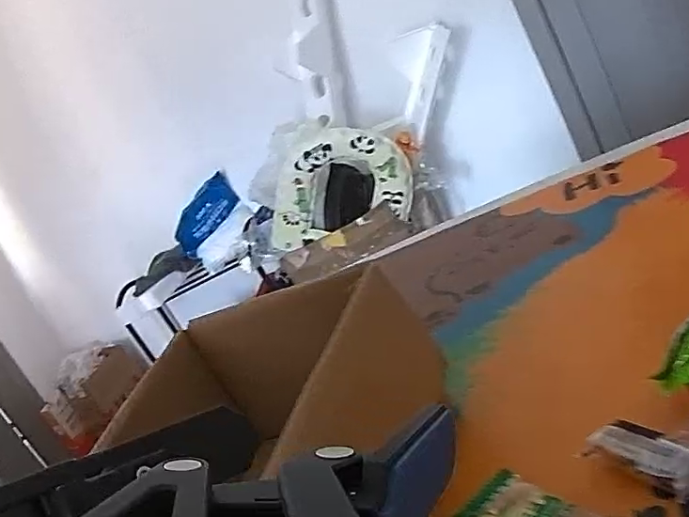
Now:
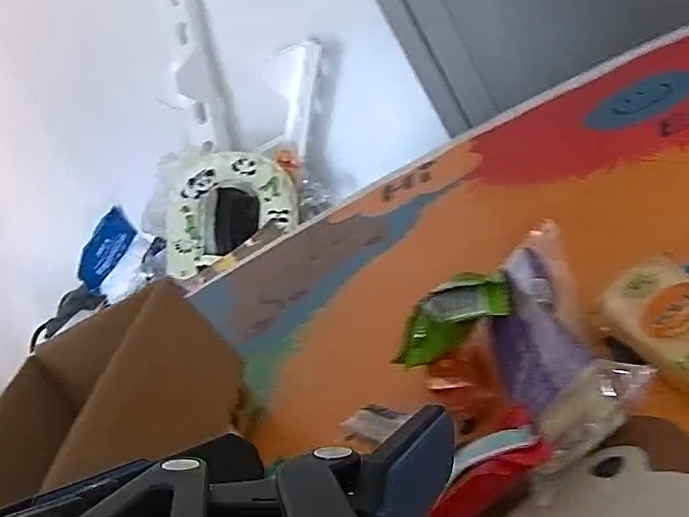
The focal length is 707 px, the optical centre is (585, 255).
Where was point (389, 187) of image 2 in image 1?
[570, 184]
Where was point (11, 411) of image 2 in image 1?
[159, 388]
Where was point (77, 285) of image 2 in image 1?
[172, 245]
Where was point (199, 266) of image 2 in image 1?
[306, 240]
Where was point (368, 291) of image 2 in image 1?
[571, 294]
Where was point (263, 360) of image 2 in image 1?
[448, 356]
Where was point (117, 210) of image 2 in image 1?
[221, 175]
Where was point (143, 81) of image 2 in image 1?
[260, 50]
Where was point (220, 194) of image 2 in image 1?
[333, 169]
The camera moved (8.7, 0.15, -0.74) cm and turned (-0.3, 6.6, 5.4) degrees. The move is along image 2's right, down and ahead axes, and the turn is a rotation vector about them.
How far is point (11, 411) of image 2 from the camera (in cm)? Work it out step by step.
Same point in image 1: (159, 388)
Lens distortion: too large to triangulate
Estimated depth ≈ 33.0 cm
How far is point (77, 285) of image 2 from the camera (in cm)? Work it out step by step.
Same point in image 1: (172, 245)
Lens distortion: too large to triangulate
Estimated depth ≈ 195.5 cm
